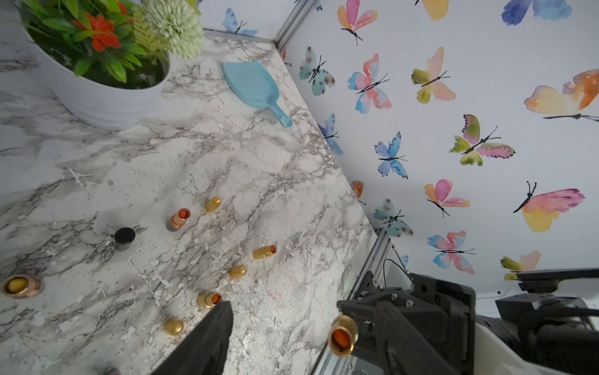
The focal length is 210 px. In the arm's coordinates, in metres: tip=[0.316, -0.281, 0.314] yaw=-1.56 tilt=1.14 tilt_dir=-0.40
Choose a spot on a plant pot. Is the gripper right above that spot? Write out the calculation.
Plant pot: at (107, 107)
Going straight down, the gripper lands at: (163, 317)
Offset right in the image ≈ -0.137 m
Offset up in the image ≈ 0.206 m
Image right, in the arm's axes = (cos(yaw), sin(yaw)) = (cos(-1.56), sin(-1.56)) = (0.011, -1.000)
Image up, in the arm's axes = (-sin(yaw), cos(yaw)) = (1.000, 0.011)
Move = offset right × image right + offset up × image up = -0.137 × (0.011, -1.000) + 0.206 × (1.000, 0.011) = (0.204, 0.139) m
Target = tip + move = (0.316, -0.281) + (0.204, 0.139) = (0.520, -0.142) m
Length of the move = √(0.204² + 0.139²) = 0.247 m
Lined up (within 0.02 m)? 0.247 ≥ 0.02, so no
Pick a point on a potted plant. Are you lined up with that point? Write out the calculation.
Potted plant: at (103, 44)
Going straight down, the gripper lands at: (163, 317)
Offset right in the image ≈ -0.145 m
Offset up in the image ≈ 0.216 m
Image right, in the arm's axes = (cos(yaw), sin(yaw)) = (cos(-1.56), sin(-1.56)) = (0.011, -1.000)
Image up, in the arm's axes = (-sin(yaw), cos(yaw)) = (1.000, 0.011)
Move = offset right × image right + offset up × image up = -0.145 × (0.011, -1.000) + 0.216 × (1.000, 0.011) = (0.214, 0.147) m
Target = tip + move = (0.316, -0.281) + (0.214, 0.147) = (0.530, -0.134) m
Length of the move = √(0.214² + 0.147²) = 0.260 m
Lined up (within 0.02 m)? 0.260 ≥ 0.02, so no
